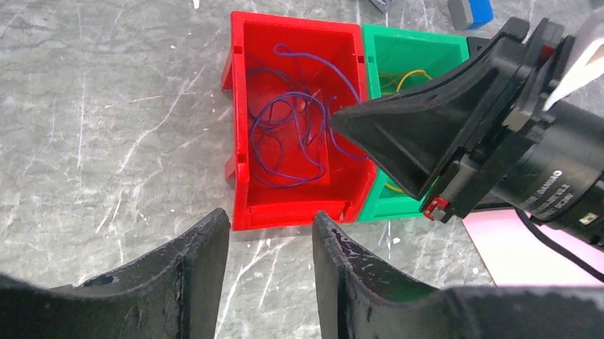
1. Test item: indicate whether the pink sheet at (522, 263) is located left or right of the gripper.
right
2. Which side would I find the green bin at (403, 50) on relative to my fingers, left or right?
right
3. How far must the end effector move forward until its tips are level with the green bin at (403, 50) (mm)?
about 244 millimetres
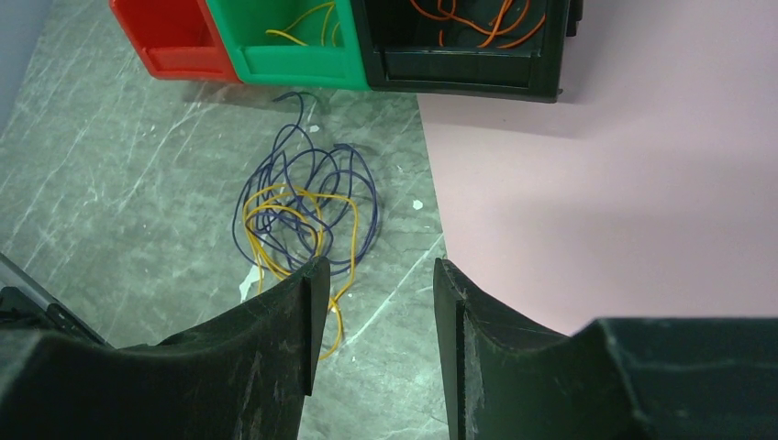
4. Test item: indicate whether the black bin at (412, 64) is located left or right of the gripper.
right
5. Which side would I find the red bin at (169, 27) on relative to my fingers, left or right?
left
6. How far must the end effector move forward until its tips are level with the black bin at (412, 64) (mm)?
about 147 millimetres
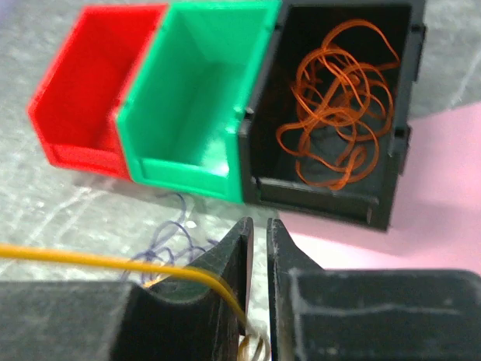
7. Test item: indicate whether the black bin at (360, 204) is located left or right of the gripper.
right
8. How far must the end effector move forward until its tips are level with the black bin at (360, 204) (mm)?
about 69 millimetres
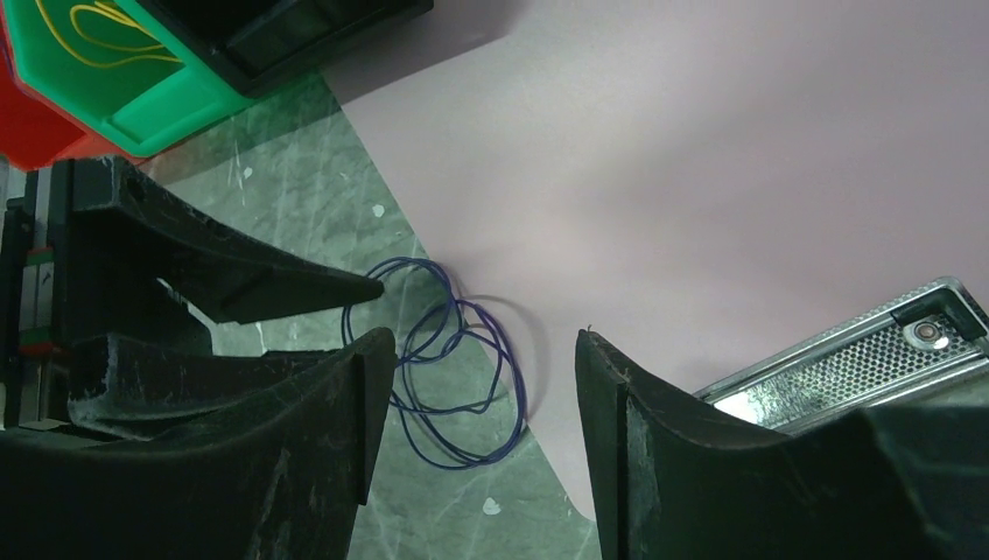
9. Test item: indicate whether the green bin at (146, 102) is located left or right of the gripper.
left
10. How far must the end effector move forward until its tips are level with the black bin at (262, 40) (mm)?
about 144 millimetres
